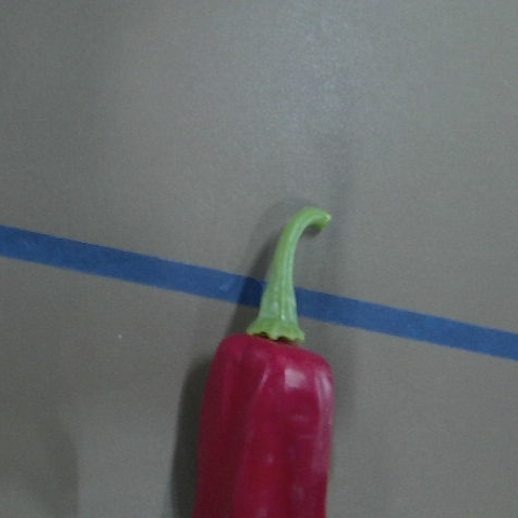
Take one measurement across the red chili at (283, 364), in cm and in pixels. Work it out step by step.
Physical span ≈ 3.3 cm
Opposite edges: (214, 360), (329, 368)
Span in pixels = sqrt((329 - 214)^2 + (368 - 360)^2) = 115 px
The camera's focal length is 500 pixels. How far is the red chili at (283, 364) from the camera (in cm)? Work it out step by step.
Distance from the camera = focal length * physical span / span in pixels = 500 * 3.3 / 115 = 14.3 cm
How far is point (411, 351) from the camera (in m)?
0.181
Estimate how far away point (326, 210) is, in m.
0.180
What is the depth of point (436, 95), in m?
0.190
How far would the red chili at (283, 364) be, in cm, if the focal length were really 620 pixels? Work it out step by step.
Distance from the camera = focal length * physical span / span in pixels = 620 * 3.3 / 115 = 17.8 cm
